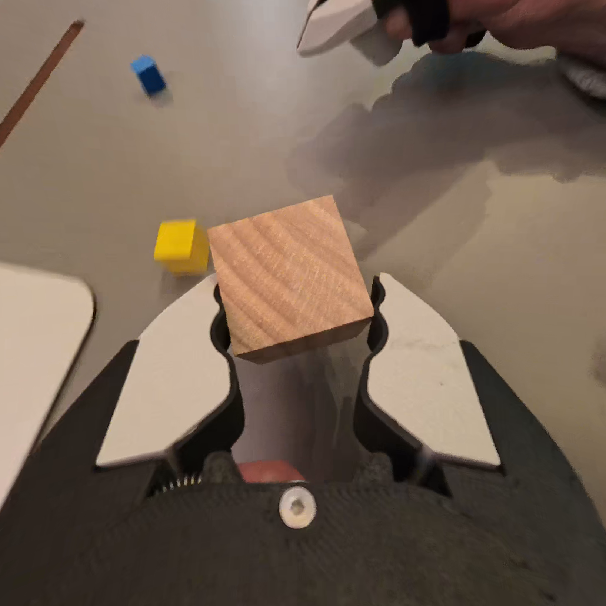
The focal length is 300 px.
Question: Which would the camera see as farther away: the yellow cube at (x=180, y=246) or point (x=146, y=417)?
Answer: The yellow cube at (x=180, y=246)

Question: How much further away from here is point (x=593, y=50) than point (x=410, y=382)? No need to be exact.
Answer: 5 inches

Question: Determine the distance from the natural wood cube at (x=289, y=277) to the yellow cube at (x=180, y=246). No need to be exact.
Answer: 5 inches

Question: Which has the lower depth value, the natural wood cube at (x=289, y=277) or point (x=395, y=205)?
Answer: The natural wood cube at (x=289, y=277)

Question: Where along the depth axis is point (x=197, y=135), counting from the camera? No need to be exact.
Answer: 10 inches

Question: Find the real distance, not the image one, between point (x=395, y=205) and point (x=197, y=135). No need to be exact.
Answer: 7 inches

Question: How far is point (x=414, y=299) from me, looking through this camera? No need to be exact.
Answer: 4 inches

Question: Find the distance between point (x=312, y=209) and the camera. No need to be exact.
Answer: 4 inches

